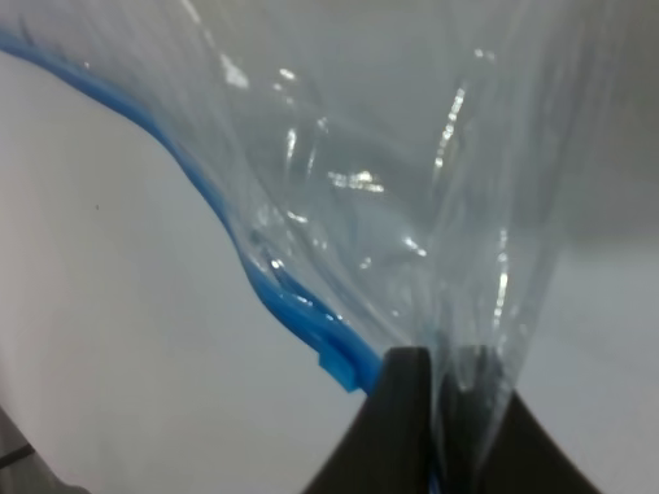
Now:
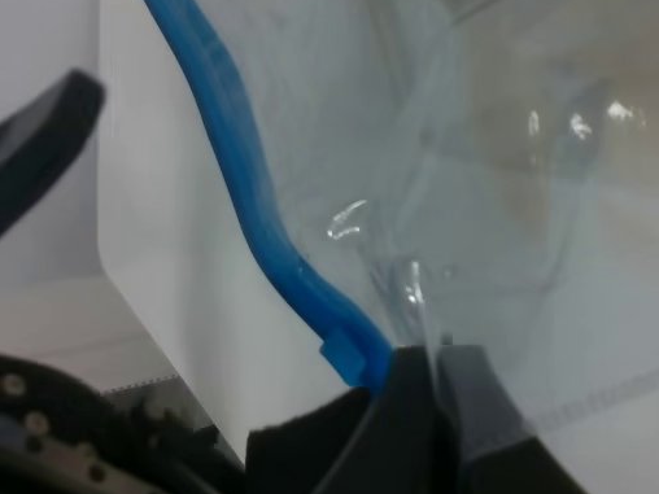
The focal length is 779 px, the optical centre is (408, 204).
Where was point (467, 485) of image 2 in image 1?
on the gripper
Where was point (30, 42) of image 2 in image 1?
out of view
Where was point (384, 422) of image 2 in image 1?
on the gripper
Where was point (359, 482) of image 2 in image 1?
on the gripper
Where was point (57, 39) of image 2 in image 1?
out of view
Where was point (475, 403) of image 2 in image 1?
on the gripper
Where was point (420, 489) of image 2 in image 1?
on the gripper
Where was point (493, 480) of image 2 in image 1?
on the gripper
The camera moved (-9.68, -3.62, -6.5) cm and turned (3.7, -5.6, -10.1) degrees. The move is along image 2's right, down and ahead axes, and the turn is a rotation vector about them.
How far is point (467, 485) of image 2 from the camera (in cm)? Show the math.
Match in image 1: it moves with the camera, so can't triangulate
Estimated depth ≈ 8.3 cm
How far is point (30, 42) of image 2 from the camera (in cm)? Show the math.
Match in image 1: out of view, so can't triangulate
Estimated depth ≈ 58.8 cm
